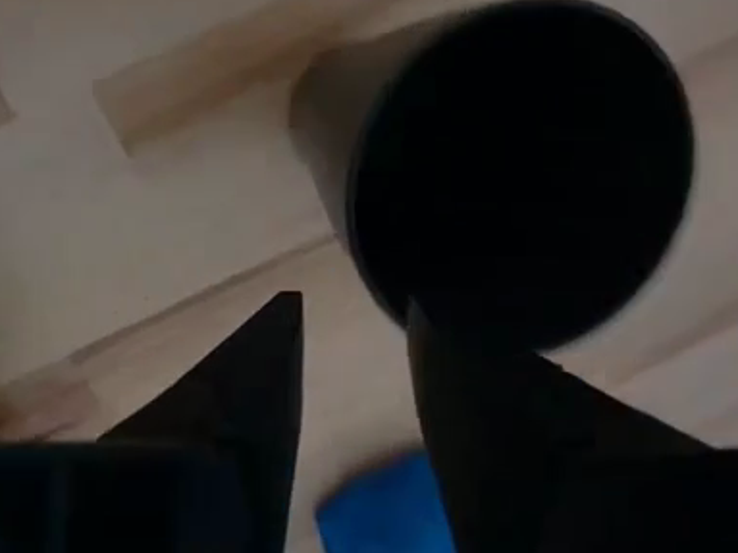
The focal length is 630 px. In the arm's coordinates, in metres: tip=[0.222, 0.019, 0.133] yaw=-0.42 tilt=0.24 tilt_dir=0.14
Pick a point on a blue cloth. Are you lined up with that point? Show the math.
Blue cloth: at (380, 519)
Where the gripper would land: (251, 182)
Offset right in the picture ≈ 0.051 m
Offset up in the picture ≈ -0.151 m
Picture right, in the arm's axes = (cos(yaw), sin(yaw)) = (cos(-0.42), sin(-0.42)) = (0.913, -0.408)
Picture up, in the arm's axes = (-sin(yaw), cos(yaw)) = (0.408, 0.913)
Move = offset right * picture right + offset up * picture up = 0.051 * (0.913, -0.408) + (-0.151) * (0.408, 0.913) = (-0.015, -0.159) m
Goal = tip + move = (0.222, 0.019) + (-0.015, -0.159) = (0.207, -0.140) m
Length of the move = sqrt((-0.015)^2 + (-0.159)^2) = 0.160 m
Lined up (within 0.02 m)? 0.160 >= 0.02, so no
